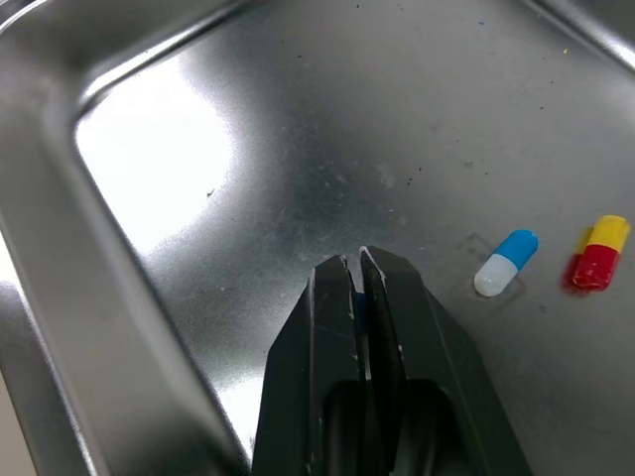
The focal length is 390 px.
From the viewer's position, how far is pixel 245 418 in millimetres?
94

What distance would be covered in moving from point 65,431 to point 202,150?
0.277 feet

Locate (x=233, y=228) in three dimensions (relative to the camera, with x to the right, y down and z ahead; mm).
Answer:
(-25, -3, 114)

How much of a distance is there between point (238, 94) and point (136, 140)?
0.038 metres

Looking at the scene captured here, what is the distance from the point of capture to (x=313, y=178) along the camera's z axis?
119mm

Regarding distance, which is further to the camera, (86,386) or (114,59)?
(114,59)

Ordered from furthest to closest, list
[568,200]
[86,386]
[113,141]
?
1. [113,141]
2. [568,200]
3. [86,386]

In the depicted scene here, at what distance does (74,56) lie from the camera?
0.429ft

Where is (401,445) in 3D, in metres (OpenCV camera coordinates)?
(0.014, 0.034, 0.063)

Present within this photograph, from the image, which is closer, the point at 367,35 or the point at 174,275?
the point at 174,275

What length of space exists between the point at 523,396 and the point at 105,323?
0.105 meters

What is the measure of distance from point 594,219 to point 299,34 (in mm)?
115

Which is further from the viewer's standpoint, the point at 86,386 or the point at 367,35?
the point at 367,35

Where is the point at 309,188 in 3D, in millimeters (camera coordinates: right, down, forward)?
(-3, -15, 117)

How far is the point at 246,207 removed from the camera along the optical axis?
0.382ft

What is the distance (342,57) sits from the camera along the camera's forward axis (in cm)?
13.5

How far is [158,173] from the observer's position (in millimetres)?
124

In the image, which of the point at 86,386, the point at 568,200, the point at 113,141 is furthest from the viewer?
the point at 113,141

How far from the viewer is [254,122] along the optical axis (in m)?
0.128

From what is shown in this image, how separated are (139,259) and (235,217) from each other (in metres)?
0.030

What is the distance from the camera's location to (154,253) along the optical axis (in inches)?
4.45

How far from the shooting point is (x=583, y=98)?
12.0 cm

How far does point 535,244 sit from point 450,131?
0.043 meters
